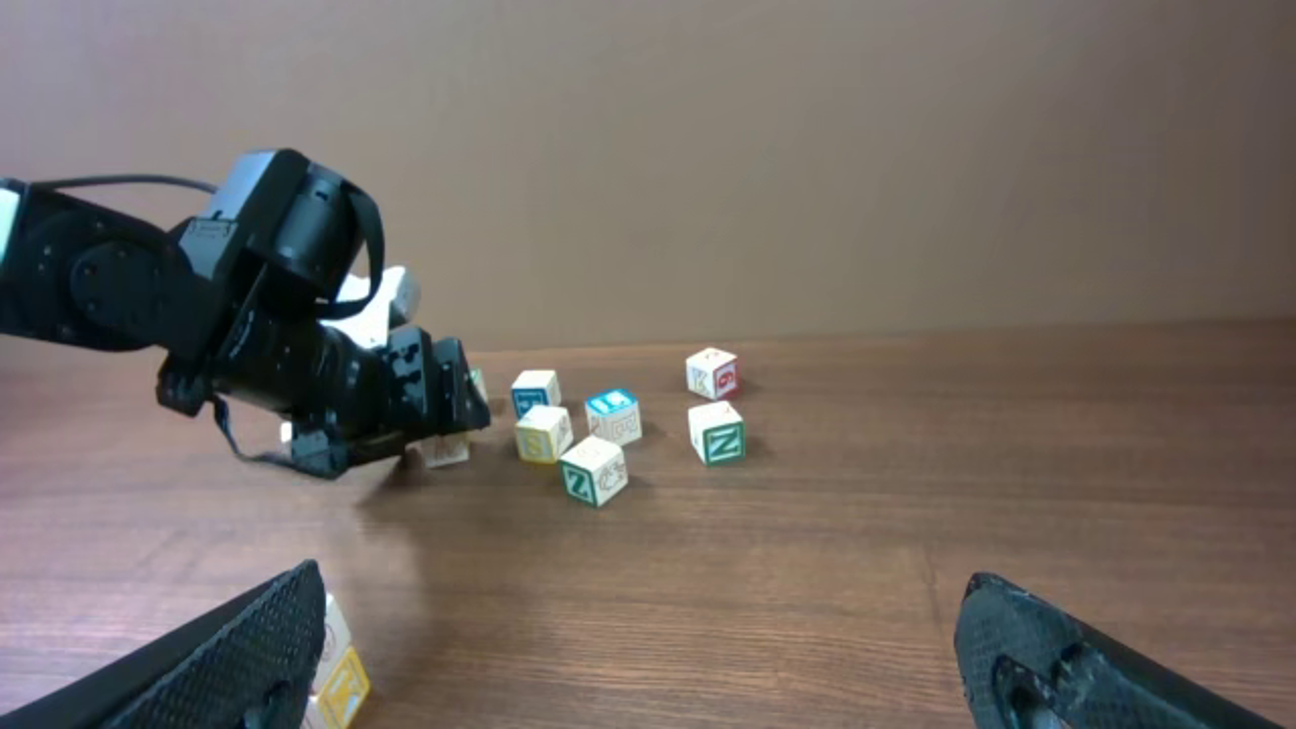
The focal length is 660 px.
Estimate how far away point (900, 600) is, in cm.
32.4
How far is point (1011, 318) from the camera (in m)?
0.589
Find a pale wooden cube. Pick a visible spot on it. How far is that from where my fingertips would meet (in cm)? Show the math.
Where the fingertips would meet: pixel (640, 604), depth ≈ 9.5 cm
Pale wooden cube: pixel (547, 422), depth ≈ 46.7 cm
Forward = object depth - fingertip depth = 46.7 - 9.5 = 37.2 cm
Right of the fingertips ≈ -6.6 cm
Down from the fingertips ≈ 0.7 cm
Total distance = √(forward² + right² + down²) = √(37.2² + (-6.6)² + 0.7²) = 37.8 cm
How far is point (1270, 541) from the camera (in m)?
0.331
